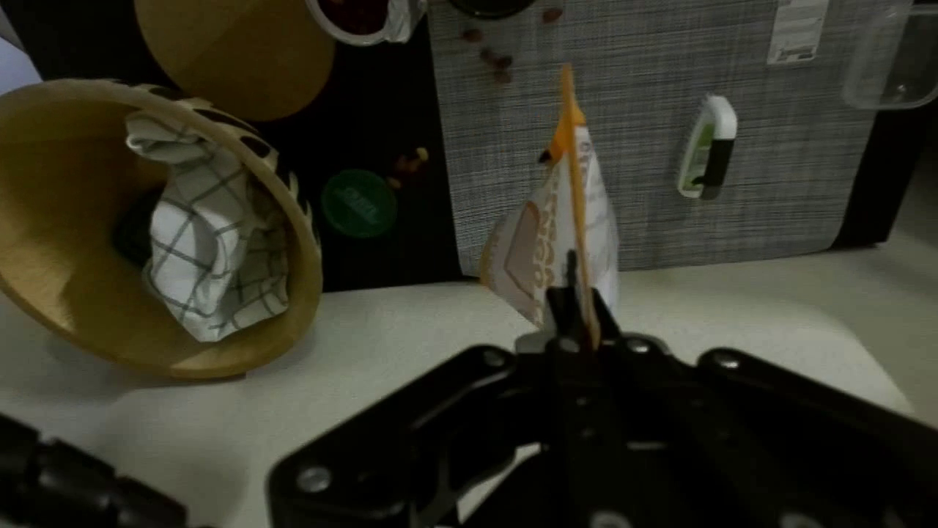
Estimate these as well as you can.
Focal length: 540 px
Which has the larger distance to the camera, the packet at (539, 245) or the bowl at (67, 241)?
bowl

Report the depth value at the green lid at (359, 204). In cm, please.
61.6

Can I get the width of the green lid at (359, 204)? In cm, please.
8.8

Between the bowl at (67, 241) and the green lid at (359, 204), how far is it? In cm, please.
28.9

